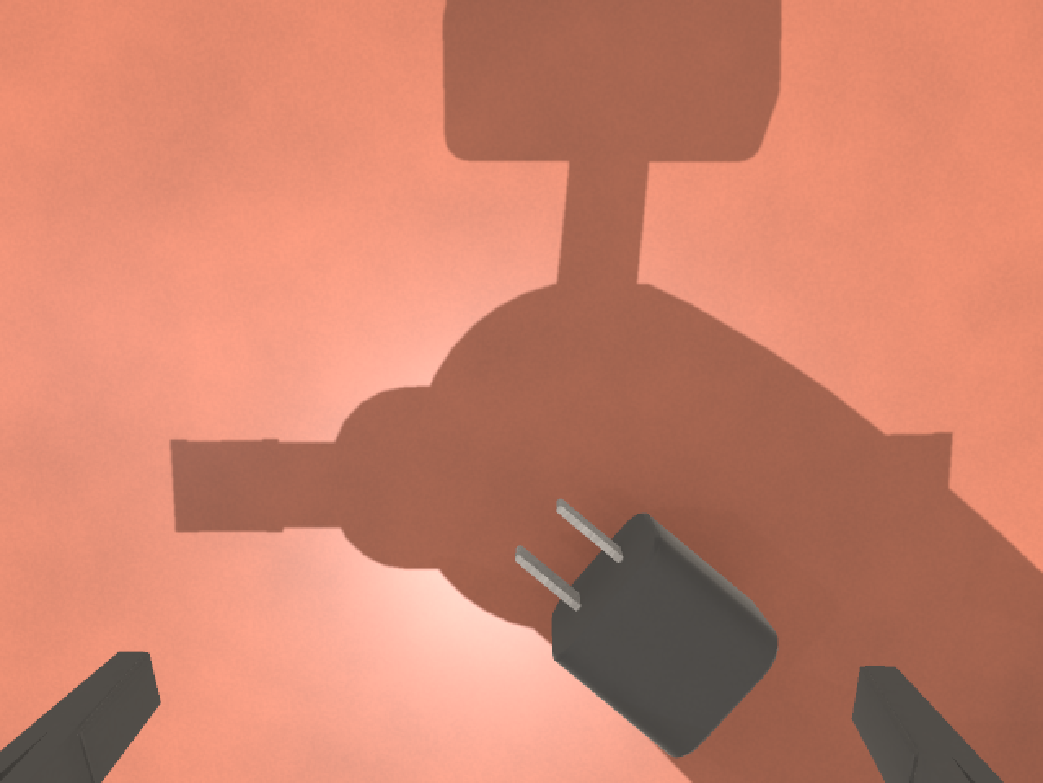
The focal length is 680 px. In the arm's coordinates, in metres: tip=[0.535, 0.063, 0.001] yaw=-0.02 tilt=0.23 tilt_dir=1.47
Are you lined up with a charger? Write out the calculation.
Charger: pixel (655, 632)
Where the gripper would land: (512, 565)
Offset right in the picture ≈ 0.027 m
Offset up in the picture ≈ -0.002 m
Picture right, in the arm's axes = (cos(yaw), sin(yaw)) = (cos(-0.02), sin(-0.02)) = (1.000, -0.020)
Picture up, in the arm's axes = (-sin(yaw), cos(yaw)) = (0.020, 1.000)
Move = offset right · picture right + offset up · picture up = 0.027 · (1.000, -0.020) + (-0.002) · (0.020, 1.000) = (0.027, -0.003) m
Target = tip + move = (0.535, 0.063) + (0.027, -0.003) = (0.562, 0.060) m
Length of the move = √(0.027² + (-0.003)²) = 0.027 m
Lined up (within 0.02 m)? 0.027 ≥ 0.02, so no
